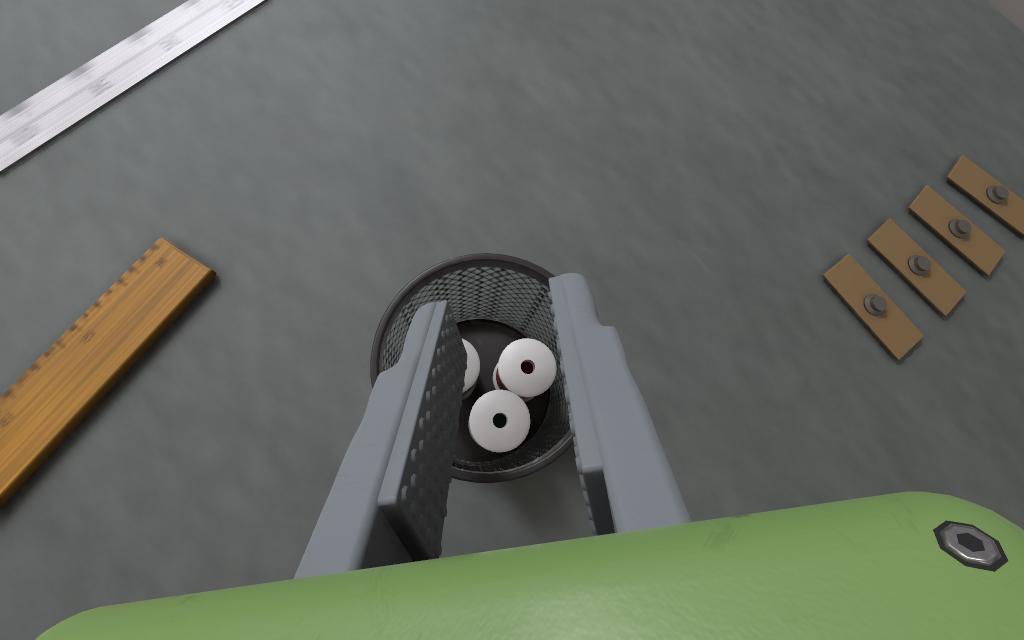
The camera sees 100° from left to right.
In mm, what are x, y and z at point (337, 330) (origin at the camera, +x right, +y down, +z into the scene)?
(-99, 6, 246)

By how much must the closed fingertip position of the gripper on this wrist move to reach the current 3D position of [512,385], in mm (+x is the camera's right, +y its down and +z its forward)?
(2, 38, 56)

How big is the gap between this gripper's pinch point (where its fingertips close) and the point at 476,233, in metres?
0.135

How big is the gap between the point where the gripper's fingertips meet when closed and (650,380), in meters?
0.147

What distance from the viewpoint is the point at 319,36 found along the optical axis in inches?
11.69

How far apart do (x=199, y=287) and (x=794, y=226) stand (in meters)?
0.376

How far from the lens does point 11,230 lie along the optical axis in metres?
0.241

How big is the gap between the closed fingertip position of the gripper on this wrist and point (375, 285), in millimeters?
135

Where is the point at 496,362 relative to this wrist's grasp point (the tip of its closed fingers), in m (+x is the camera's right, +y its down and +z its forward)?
(-0.007, 0.032, 0.102)

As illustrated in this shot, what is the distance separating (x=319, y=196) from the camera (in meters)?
0.266

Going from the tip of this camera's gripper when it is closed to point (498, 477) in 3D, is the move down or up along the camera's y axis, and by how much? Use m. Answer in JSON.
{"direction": "down", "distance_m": 0.059}

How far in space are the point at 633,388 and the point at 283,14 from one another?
0.361 metres

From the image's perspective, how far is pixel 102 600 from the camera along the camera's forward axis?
0.662 feet

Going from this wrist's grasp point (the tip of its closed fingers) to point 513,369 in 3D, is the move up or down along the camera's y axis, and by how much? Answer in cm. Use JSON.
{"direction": "down", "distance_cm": 3.1}

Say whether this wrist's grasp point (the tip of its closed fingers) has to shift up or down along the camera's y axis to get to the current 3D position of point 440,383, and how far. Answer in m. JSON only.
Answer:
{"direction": "down", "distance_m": 0.023}

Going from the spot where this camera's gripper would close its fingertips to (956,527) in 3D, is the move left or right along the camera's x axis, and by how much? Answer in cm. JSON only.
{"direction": "right", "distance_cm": 4.0}

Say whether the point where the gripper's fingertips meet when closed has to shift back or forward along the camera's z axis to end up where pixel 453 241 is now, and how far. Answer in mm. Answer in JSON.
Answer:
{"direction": "forward", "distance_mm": 122}

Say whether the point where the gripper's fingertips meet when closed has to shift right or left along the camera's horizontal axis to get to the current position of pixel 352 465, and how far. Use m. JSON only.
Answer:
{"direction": "left", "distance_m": 0.027}

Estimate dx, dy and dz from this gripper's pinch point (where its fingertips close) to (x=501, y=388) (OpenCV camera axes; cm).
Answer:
(-0.4, 4.3, 8.2)

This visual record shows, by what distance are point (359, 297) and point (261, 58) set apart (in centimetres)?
18.2
